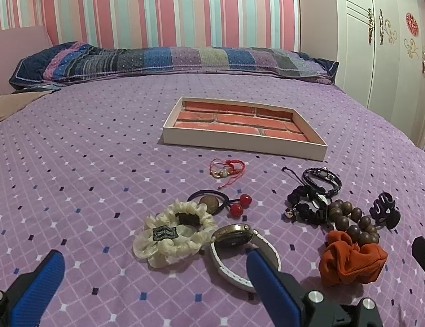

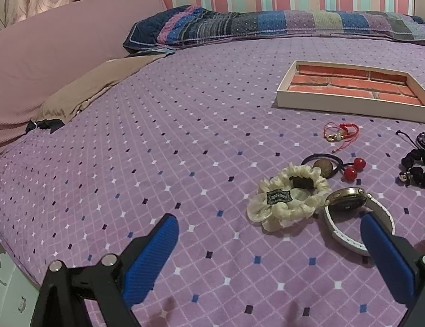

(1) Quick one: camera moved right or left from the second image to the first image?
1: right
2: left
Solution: 1
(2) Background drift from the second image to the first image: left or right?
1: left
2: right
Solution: 1
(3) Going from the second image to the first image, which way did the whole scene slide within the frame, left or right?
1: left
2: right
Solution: 1
